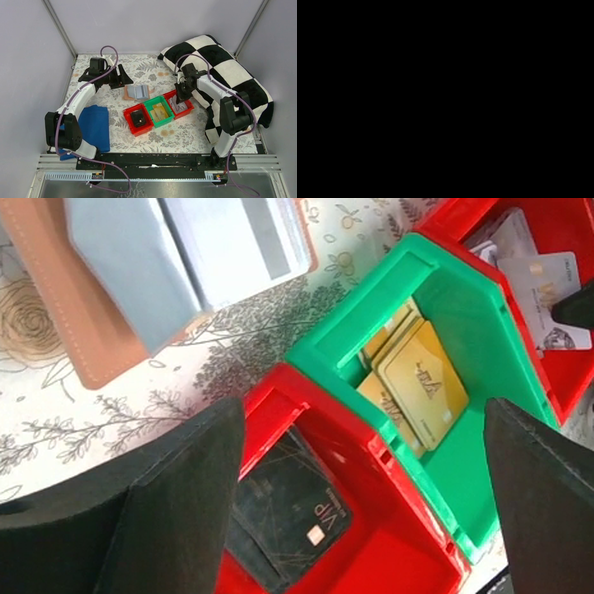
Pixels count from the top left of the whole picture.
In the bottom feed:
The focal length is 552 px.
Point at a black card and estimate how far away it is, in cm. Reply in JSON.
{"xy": [283, 511], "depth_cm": 32.1}
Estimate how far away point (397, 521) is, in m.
0.35
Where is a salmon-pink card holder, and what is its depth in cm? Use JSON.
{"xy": [36, 265], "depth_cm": 21.0}
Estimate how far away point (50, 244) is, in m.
0.21
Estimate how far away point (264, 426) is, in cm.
28.6
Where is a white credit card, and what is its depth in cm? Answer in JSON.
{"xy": [545, 294], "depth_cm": 39.5}
